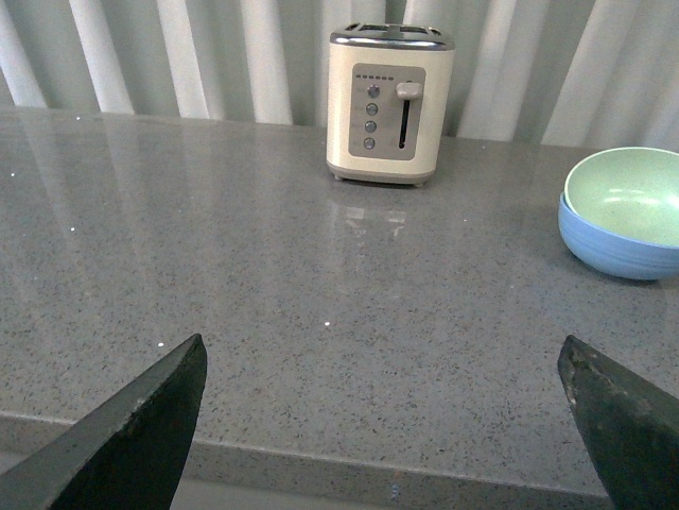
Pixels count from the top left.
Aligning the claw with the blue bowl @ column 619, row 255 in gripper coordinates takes 23.5 cm right and 10.9 cm down.
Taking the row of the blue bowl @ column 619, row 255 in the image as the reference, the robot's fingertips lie below it.
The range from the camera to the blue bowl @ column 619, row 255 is 36.5 cm.
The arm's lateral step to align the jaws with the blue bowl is 23.5 cm right.
